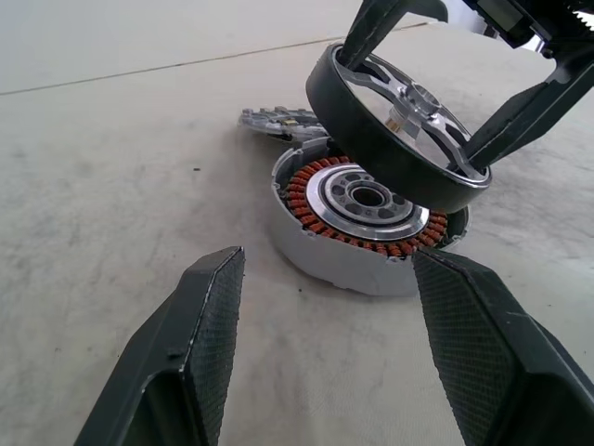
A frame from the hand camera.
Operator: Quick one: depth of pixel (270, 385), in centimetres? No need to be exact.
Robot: Approx. 10 cm.
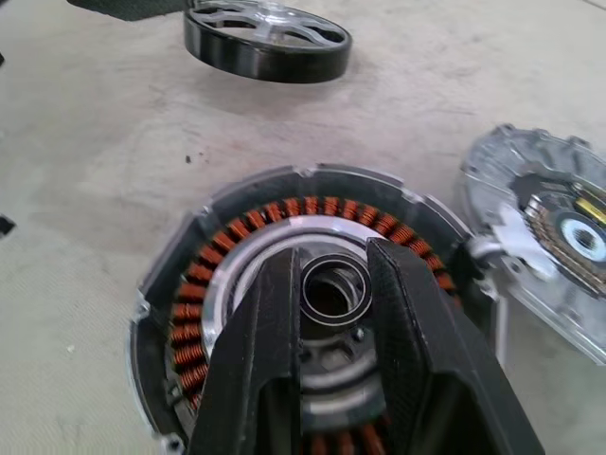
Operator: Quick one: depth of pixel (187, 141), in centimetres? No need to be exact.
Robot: Approx. 17 cm.
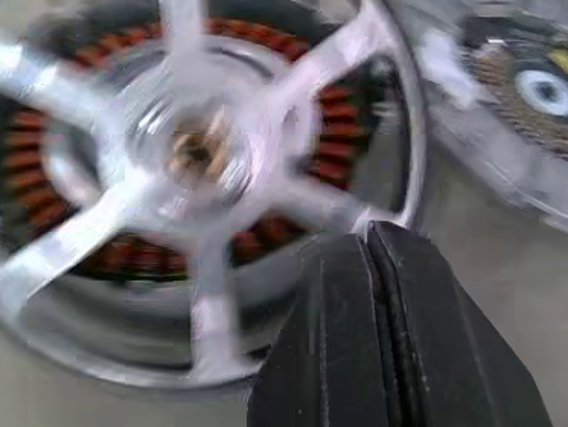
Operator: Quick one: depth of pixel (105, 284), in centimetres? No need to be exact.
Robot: Approx. 11 cm.
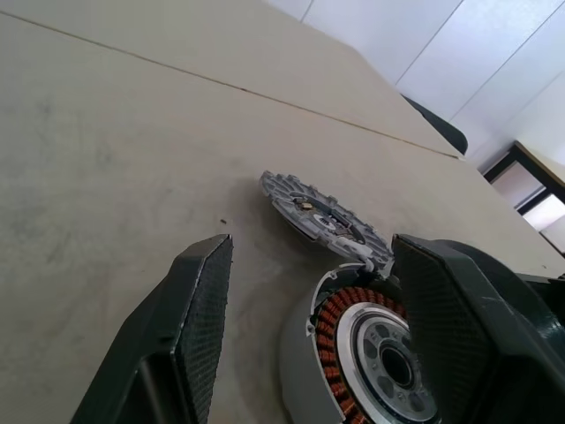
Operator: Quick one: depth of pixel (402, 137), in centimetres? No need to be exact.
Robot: Approx. 48 cm.
